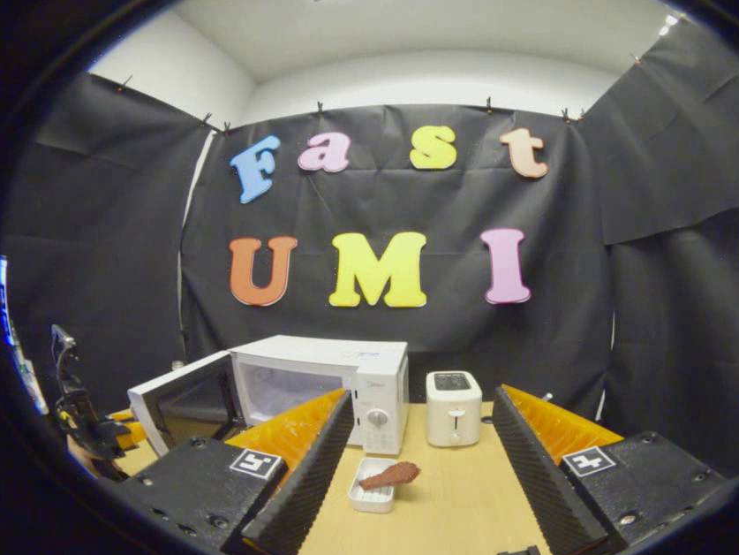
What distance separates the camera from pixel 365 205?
43.03 inches

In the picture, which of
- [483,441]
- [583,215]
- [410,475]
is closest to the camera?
[410,475]

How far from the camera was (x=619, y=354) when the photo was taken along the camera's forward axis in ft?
2.232

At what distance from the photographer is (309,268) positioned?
3.510 feet

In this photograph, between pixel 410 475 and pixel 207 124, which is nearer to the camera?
pixel 410 475

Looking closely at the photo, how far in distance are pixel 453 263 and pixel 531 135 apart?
0.792m

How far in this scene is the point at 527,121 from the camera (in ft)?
3.228

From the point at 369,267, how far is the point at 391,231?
0.574 feet

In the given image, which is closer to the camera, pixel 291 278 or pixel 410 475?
pixel 410 475

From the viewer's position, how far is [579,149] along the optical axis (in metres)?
0.882

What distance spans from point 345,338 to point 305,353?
0.390 m

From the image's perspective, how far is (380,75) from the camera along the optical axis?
4.176 feet

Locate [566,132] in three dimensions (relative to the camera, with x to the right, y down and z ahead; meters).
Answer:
(0.884, -0.793, 0.916)

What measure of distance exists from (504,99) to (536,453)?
5.377ft

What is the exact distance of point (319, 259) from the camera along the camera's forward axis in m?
1.077

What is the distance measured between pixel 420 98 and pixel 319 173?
0.707 m

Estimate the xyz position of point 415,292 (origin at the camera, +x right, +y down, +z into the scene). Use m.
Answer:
(0.164, 0.059, 1.002)

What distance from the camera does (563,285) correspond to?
0.864 m

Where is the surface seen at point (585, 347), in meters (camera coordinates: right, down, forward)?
(0.792, 0.301, 0.794)

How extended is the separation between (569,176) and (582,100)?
0.788 meters

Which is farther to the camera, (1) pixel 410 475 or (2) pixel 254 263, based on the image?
(2) pixel 254 263

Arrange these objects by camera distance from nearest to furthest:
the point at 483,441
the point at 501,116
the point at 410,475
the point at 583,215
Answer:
the point at 410,475
the point at 483,441
the point at 583,215
the point at 501,116

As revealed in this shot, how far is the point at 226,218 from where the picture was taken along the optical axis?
3.880 feet
